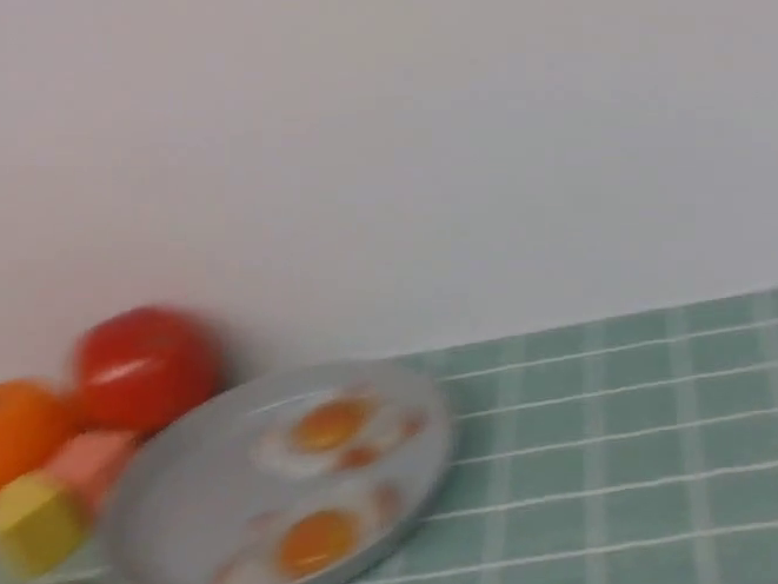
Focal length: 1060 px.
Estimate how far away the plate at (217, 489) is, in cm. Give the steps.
True size ≈ 18.5 cm
Opposite edges: (105, 553), (454, 427)
Size in pixels = √((454 − 105)² + (553 − 427)²) = 371 px
Depth = focal length × true size / size in pixels = 1060 × 18.5 / 371 = 52.9 cm
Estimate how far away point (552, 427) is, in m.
0.562
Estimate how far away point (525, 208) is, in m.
0.592
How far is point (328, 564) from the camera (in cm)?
49.7
